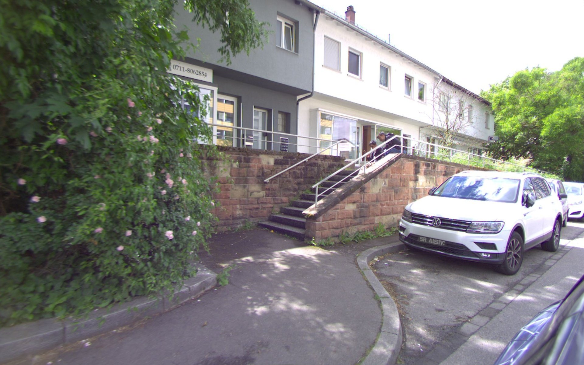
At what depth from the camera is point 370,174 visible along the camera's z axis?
6595 millimetres

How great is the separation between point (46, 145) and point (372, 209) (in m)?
5.84

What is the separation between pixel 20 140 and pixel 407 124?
19.6 meters

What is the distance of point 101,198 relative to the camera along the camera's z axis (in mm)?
2439

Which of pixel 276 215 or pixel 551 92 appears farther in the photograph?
pixel 551 92

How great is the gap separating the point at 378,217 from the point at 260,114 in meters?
6.86

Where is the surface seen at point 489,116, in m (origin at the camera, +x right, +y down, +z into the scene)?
(18.12, -5.37, 27.19)

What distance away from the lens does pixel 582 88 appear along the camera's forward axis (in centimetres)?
2145

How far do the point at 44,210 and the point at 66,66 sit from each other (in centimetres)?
116

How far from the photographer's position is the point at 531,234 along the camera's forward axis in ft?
17.1

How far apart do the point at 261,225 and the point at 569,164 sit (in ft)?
86.1

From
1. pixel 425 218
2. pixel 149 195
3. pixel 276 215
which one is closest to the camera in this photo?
pixel 149 195

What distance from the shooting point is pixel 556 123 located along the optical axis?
19257 millimetres

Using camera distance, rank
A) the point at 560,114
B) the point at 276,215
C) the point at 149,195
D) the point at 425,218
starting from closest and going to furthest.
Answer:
the point at 149,195 < the point at 425,218 < the point at 276,215 < the point at 560,114

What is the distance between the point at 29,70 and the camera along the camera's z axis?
2.25 meters

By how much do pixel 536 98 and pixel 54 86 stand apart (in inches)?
1081

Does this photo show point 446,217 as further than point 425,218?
No

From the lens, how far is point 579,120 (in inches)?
742

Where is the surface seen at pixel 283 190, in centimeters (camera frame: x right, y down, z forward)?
(-11, 29, 767)

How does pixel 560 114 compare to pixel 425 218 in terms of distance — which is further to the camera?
pixel 560 114

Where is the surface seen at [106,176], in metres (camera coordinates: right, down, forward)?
(-1.49, -0.02, 2.48)

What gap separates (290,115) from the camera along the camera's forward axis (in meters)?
12.6

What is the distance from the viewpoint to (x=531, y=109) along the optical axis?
21.4 m
